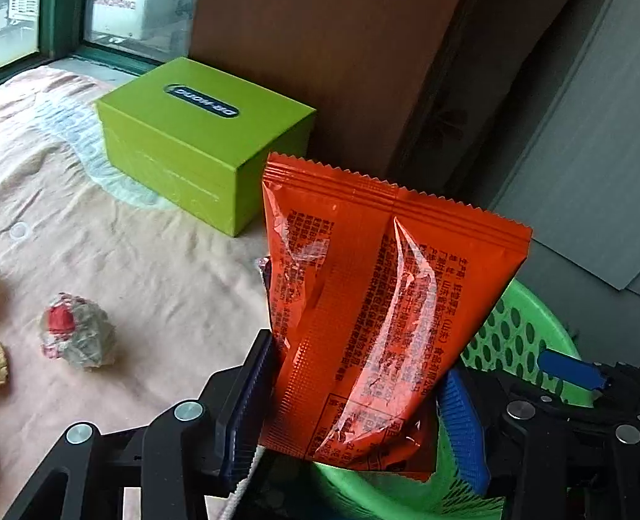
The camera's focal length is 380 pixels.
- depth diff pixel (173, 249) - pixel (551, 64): -0.164 m.
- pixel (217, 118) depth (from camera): 0.344 m.
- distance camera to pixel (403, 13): 0.317 m.
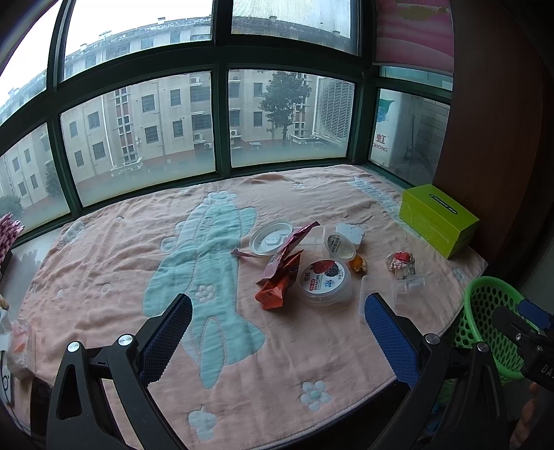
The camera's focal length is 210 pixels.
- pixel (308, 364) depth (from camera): 0.244 m.
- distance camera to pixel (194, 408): 0.184 m.
